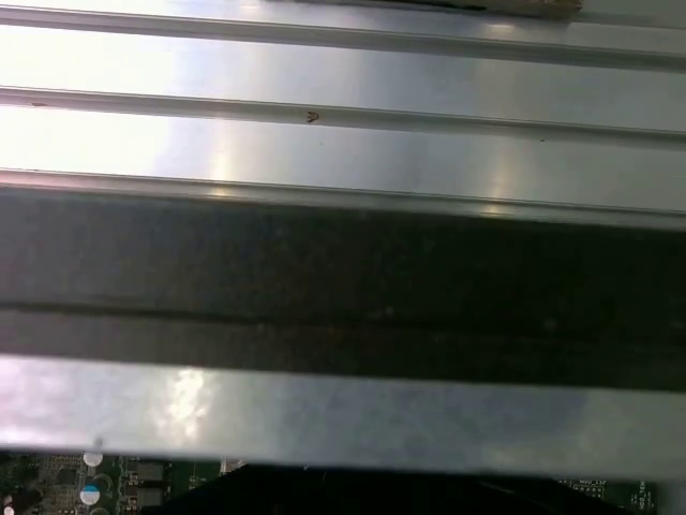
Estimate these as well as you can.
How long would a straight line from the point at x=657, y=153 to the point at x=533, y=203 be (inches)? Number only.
2.7
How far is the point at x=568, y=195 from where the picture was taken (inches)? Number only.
8.3
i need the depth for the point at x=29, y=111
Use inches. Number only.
8.0
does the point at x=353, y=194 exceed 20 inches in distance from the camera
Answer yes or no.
No.
